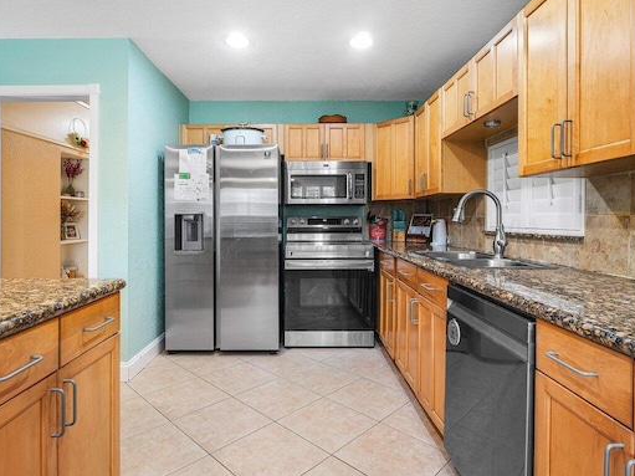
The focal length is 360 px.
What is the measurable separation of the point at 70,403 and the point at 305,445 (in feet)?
3.73

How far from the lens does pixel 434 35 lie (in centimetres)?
252

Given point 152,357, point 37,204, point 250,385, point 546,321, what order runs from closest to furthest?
point 546,321
point 250,385
point 152,357
point 37,204

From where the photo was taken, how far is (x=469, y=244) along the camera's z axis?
2.90 meters

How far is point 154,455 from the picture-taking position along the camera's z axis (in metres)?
1.75

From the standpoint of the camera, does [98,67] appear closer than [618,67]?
No

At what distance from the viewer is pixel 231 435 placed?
1898 mm

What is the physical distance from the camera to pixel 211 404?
224 cm

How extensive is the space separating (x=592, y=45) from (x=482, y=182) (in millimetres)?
1496

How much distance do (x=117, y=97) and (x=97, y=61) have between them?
307mm

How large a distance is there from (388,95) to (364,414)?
10.1 feet

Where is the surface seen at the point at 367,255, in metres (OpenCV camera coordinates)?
(0.45, 0.16, 3.16)

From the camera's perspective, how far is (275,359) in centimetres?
297

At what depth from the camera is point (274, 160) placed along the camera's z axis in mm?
3070

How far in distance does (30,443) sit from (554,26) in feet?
7.21

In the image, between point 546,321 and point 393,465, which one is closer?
point 546,321

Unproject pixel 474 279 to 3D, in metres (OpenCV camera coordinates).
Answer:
(0.61, 0.16, 1.35)

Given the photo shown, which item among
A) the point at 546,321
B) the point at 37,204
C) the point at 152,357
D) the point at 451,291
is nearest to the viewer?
the point at 546,321

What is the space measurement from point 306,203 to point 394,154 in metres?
0.97

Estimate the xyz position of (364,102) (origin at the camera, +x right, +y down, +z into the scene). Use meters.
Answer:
(0.53, -1.49, 3.95)

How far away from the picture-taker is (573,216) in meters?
1.74

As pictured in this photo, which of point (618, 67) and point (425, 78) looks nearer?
point (618, 67)

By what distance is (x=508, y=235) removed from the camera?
233 cm
